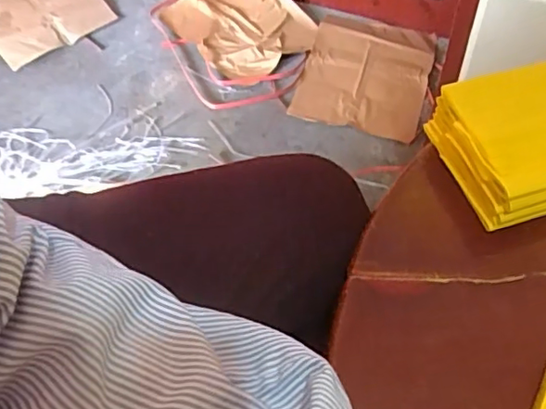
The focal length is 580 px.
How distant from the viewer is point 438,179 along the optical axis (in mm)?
481

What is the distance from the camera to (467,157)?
45.4cm

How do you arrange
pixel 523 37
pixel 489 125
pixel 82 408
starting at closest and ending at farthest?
pixel 82 408 < pixel 489 125 < pixel 523 37

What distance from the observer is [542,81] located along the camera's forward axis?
0.471m

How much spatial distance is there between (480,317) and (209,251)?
0.202 meters

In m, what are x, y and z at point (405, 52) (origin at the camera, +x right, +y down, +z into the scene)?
(0.305, -0.349, 1.313)

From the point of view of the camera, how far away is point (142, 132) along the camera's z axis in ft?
3.991

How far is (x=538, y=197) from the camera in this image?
1.398ft

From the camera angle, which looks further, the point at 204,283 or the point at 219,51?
the point at 219,51

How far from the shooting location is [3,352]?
0.871 feet

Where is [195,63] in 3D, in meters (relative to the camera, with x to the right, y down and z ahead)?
(-0.173, -0.316, 1.321)

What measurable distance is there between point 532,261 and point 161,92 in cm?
101.1

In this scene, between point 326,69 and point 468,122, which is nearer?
point 468,122

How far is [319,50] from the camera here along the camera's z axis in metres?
1.325

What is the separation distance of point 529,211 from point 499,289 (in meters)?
0.069

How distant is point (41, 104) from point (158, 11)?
0.356 meters

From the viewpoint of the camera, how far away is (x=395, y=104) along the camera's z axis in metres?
1.254

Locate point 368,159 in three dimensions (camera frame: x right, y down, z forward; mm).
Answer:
(197, -93, 1175)

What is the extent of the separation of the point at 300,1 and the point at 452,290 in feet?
3.778

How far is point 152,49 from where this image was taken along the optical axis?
1.368 meters

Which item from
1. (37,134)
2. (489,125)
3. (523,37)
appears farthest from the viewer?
(37,134)

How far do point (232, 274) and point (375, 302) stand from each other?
0.108 m
